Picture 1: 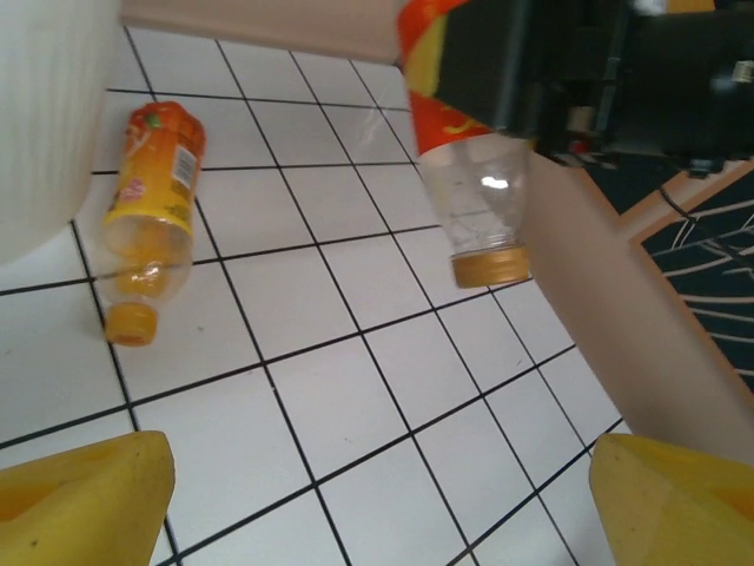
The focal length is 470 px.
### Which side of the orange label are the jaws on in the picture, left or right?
right

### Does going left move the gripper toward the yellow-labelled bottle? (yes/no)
yes

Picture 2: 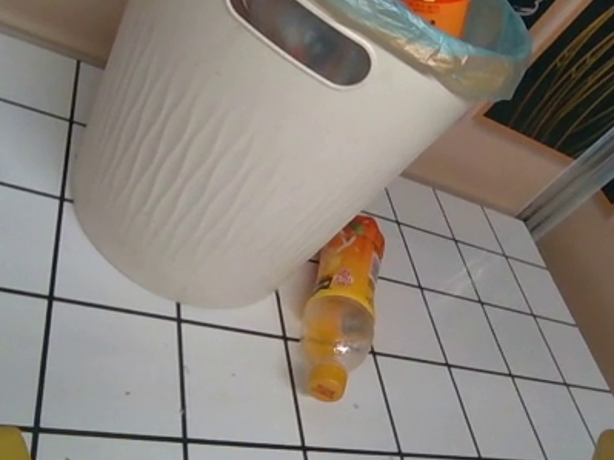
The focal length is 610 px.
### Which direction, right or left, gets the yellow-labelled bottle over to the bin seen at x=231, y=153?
left

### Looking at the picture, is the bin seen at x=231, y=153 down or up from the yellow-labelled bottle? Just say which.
up

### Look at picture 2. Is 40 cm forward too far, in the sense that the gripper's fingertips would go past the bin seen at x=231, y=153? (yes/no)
yes

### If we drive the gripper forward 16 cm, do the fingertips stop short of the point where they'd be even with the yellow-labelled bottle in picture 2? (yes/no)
yes

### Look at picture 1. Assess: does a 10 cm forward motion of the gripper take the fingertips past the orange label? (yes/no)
no

